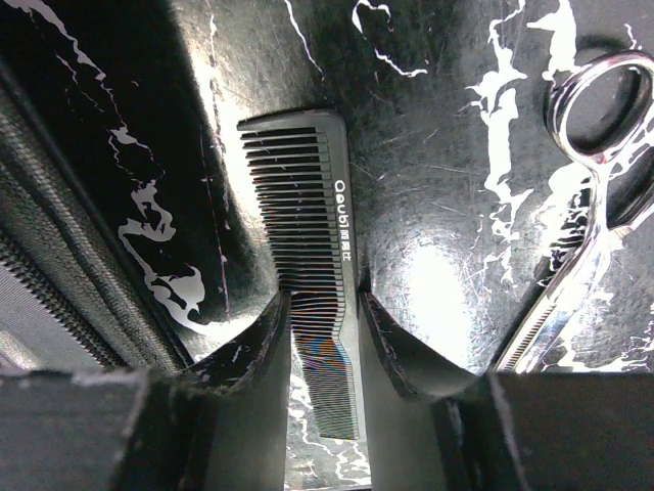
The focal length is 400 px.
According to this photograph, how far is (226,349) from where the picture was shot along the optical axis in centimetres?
9.2

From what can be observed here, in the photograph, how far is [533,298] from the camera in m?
0.148

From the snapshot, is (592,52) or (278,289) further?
(278,289)

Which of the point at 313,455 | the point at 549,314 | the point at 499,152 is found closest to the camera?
the point at 499,152

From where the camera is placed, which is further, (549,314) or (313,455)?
(313,455)

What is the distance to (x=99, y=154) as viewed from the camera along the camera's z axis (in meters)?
0.114

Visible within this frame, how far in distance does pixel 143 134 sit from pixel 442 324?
0.124 meters

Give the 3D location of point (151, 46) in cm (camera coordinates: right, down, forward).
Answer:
(-4.3, -4.9, 9.5)

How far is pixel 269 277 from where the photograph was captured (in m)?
0.144

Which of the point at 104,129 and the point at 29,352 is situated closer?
the point at 104,129

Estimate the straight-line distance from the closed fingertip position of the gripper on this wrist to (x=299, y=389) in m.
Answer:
0.065

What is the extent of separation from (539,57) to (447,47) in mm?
23

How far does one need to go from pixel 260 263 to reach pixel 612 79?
0.113 meters

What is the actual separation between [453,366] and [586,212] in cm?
7.8

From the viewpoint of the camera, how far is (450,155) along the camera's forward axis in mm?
112

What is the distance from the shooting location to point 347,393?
190 millimetres

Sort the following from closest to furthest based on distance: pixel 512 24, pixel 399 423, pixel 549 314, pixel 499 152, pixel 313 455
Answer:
1. pixel 399 423
2. pixel 512 24
3. pixel 499 152
4. pixel 549 314
5. pixel 313 455

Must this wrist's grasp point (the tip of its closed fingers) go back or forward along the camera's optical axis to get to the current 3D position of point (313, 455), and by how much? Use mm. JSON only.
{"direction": "forward", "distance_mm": 91}

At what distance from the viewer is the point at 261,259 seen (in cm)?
13.9

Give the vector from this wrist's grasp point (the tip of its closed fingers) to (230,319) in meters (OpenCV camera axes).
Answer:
(-0.038, 0.009, 0.011)

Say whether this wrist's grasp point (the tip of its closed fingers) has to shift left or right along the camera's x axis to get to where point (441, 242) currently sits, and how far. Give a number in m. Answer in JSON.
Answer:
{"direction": "right", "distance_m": 0.038}

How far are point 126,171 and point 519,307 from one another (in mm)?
144

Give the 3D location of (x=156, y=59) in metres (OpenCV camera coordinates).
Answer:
(-0.043, -0.047, 0.097)

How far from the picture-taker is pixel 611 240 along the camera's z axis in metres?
0.124

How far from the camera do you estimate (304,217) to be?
12.6 cm

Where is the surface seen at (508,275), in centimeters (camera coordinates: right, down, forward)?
(6.3, 0.9, 14.1)

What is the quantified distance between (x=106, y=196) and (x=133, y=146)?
2.2 cm
